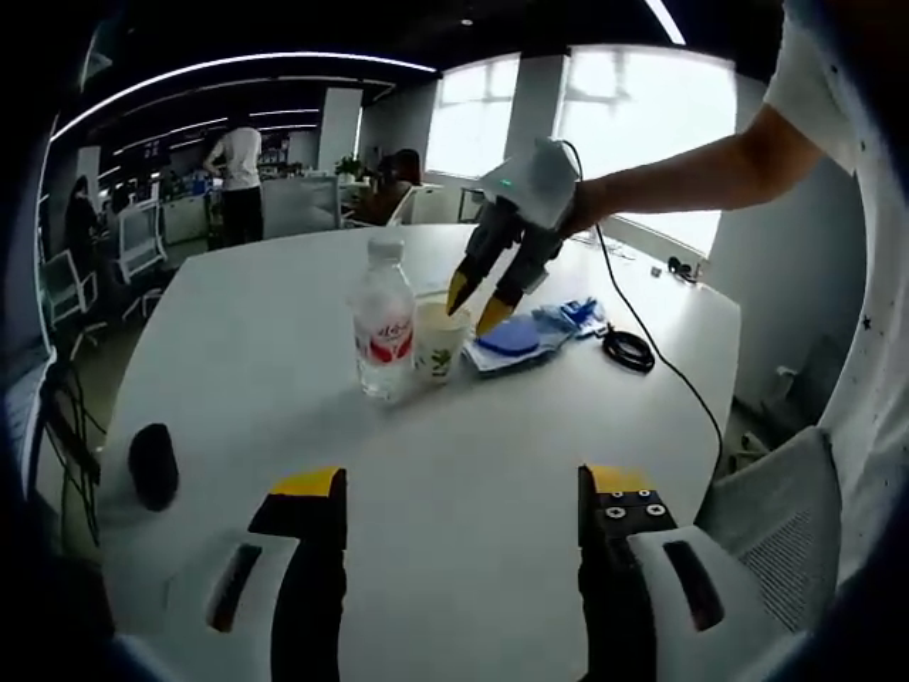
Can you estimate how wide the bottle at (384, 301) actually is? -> Approximately 5.8 centimetres
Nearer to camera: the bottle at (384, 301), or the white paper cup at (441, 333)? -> The bottle
